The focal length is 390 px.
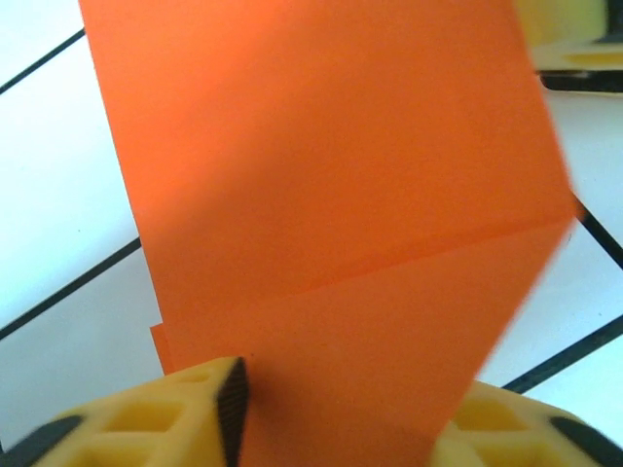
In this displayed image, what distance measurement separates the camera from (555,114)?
0.382ft

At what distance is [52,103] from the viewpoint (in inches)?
6.28

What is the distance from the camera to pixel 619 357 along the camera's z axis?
10.0 cm

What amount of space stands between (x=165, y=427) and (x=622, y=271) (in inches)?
4.72

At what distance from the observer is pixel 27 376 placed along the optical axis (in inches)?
5.30

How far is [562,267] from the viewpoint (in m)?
0.11

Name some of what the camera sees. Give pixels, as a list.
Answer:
- paper [331, 195]

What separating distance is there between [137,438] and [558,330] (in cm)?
10.5

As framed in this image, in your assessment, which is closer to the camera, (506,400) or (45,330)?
(506,400)

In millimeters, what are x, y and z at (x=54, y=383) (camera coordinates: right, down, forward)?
(-88, 51, 132)

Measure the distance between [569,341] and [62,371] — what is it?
0.16 metres

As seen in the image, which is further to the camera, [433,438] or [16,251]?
[16,251]

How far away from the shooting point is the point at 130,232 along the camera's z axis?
0.14 metres

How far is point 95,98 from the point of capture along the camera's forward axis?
0.509 feet

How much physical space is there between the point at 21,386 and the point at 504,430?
15.2 cm

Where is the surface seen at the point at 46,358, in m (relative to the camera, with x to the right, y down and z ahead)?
(-0.093, 0.043, 0.135)

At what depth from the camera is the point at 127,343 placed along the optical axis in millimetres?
129

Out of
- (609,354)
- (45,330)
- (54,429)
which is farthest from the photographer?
(45,330)
